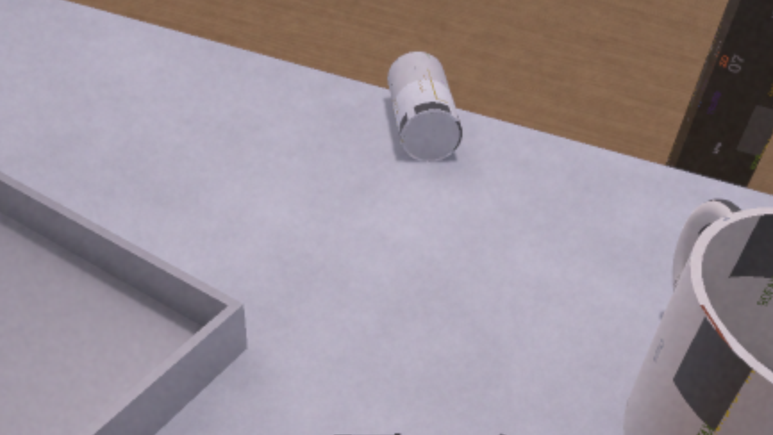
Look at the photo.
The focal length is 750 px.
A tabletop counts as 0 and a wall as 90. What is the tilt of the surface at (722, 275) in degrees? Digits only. 90
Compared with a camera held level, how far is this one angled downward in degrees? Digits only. 40
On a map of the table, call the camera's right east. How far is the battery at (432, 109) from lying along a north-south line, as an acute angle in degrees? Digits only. 9
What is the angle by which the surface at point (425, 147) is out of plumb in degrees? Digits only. 0
